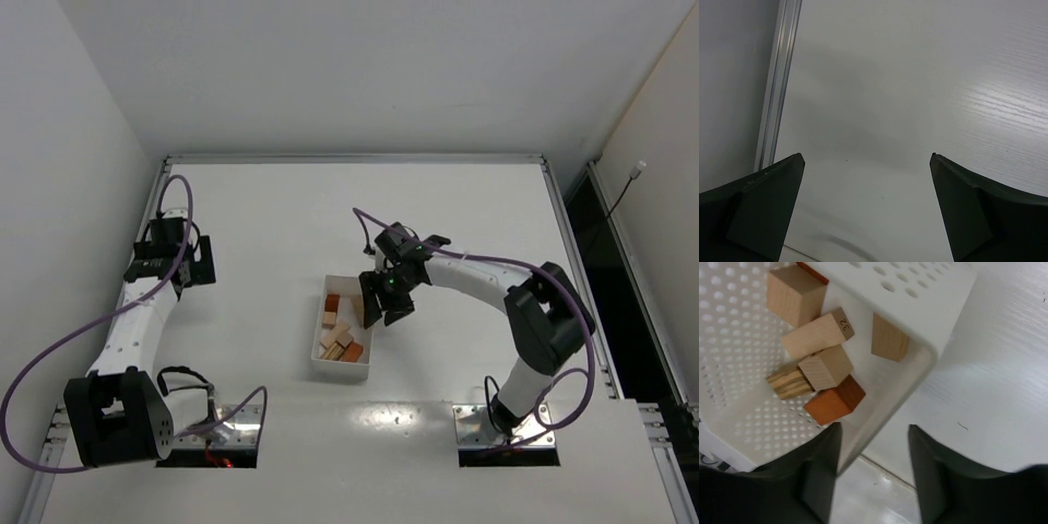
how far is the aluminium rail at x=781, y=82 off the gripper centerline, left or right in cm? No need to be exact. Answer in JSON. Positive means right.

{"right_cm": -13}

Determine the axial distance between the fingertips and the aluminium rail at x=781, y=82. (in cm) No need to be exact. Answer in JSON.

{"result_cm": 17}

